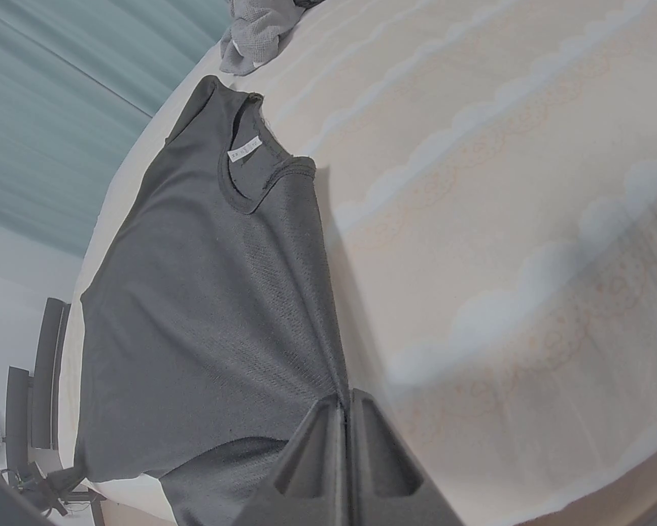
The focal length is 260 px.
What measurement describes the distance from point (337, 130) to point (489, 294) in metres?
0.14

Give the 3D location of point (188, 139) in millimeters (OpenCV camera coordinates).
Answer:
(-178, -156, 293)

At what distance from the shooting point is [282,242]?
0.428 ft

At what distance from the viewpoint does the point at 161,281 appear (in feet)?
0.68

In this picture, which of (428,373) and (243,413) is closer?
(428,373)

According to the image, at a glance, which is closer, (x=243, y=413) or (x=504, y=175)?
(x=504, y=175)

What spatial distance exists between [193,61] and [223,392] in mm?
1695

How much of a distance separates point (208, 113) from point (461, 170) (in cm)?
32.5

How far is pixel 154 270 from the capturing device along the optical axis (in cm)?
22.3

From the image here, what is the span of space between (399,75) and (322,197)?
0.10 meters

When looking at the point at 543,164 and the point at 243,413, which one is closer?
the point at 543,164

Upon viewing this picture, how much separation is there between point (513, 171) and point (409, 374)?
90 millimetres

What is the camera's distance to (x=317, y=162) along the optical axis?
16.1 centimetres

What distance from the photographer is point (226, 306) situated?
0.15 meters

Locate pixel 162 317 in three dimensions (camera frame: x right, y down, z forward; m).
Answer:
(-0.132, 0.043, 0.186)

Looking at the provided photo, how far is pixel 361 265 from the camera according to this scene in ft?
0.39

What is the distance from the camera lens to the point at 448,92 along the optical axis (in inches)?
4.71

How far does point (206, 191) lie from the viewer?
0.21 meters

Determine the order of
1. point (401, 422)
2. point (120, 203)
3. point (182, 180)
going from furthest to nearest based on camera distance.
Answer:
point (120, 203), point (182, 180), point (401, 422)

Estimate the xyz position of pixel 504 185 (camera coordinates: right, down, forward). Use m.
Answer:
(0.070, -0.031, 0.090)

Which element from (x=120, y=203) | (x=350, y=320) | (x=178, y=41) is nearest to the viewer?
(x=350, y=320)

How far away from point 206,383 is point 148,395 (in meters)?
0.09

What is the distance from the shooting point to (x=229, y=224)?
0.564 feet
